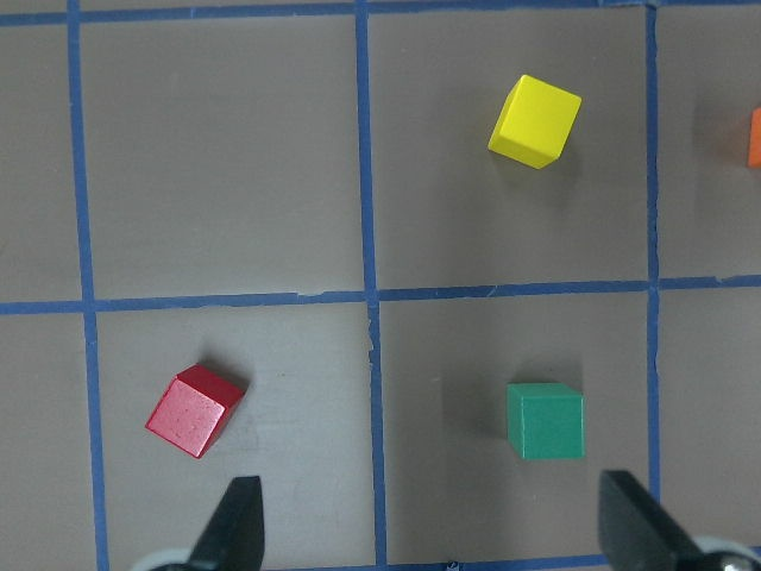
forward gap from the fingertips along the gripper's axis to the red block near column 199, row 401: 26.1cm
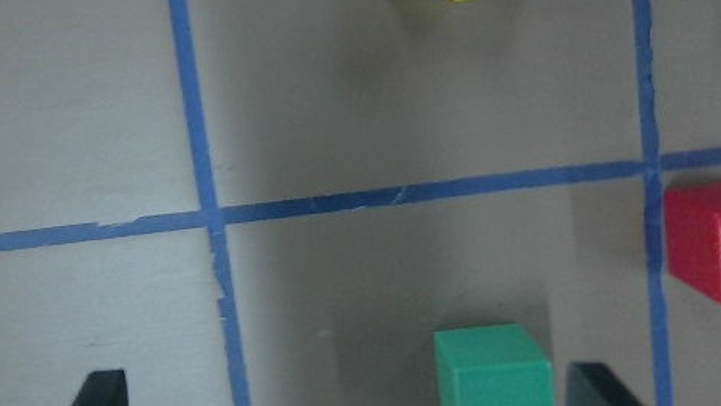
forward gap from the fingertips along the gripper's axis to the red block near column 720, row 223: 19.3cm
